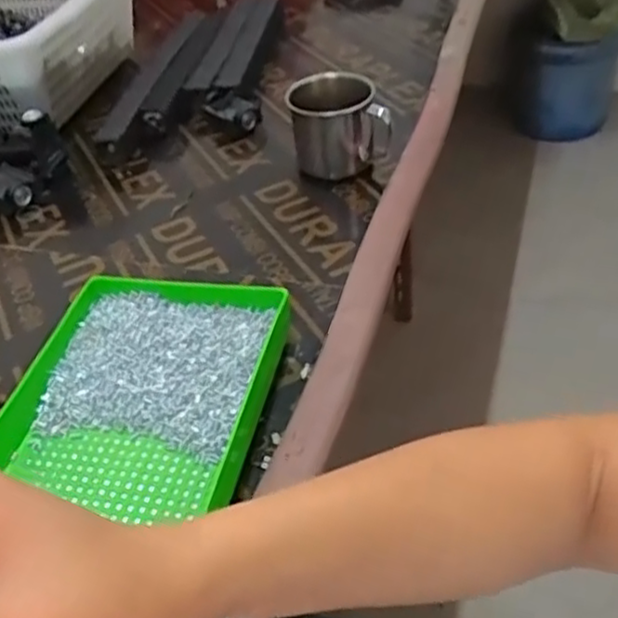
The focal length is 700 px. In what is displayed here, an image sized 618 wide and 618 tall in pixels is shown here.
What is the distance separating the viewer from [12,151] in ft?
2.285

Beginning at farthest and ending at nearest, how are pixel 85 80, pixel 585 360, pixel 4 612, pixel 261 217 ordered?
pixel 585 360 → pixel 85 80 → pixel 261 217 → pixel 4 612

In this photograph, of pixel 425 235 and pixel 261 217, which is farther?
pixel 425 235

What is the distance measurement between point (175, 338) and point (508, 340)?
4.069 ft

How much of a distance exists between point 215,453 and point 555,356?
1320 mm

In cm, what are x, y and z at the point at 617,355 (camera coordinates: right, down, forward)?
(68.8, 10.4, 155.6)

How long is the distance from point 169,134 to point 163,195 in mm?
110

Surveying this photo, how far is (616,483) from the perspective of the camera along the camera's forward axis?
1.028 ft

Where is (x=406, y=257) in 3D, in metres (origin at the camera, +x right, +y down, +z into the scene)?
(0.209, -0.109, 1.506)

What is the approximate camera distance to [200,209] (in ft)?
2.039

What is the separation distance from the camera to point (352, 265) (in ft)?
1.787

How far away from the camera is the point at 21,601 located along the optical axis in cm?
18.7

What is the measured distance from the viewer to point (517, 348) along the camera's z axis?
1.577m

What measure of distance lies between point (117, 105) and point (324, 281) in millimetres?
389

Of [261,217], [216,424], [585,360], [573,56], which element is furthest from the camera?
[573,56]

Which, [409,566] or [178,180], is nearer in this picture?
[409,566]

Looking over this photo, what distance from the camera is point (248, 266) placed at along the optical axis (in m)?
0.558

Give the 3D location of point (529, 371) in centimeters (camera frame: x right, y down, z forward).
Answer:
(50.6, 14.3, 160.3)

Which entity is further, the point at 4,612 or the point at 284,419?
the point at 284,419

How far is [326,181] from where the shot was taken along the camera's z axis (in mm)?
633

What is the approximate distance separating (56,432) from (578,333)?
1.332 meters

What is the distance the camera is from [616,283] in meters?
1.510

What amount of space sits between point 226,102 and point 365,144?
187 mm
